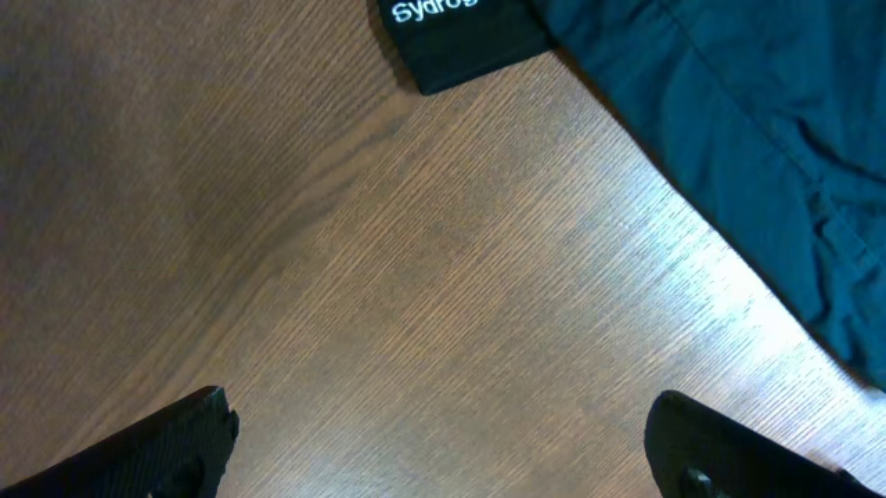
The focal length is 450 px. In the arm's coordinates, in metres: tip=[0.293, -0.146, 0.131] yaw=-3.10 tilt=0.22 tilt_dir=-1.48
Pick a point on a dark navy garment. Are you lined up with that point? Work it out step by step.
Dark navy garment: at (739, 80)
Spot straight below the gripper: (443, 257)
Gap right in the image ~ 0.140 m
Gap up in the image ~ 0.089 m
Image right, in the arm's axes = (cos(yaw), sin(yaw)) = (cos(-3.10), sin(-3.10)) = (-0.999, -0.042)
Image up, in the arm's axes = (-sin(yaw), cos(yaw)) = (0.042, -0.999)
Move = gap right * image right + gap up * image up = 0.140 * (-0.999, -0.042) + 0.089 * (0.042, -0.999) = (-0.136, -0.095) m
New position = tip + move = (0.293, -0.146) + (-0.136, -0.095) = (0.157, -0.241) m
Length of the move = sqrt((-0.136)**2 + (-0.095)**2) = 0.166 m
Lined up (within 0.02 m)? 0.166 >= 0.02, so no
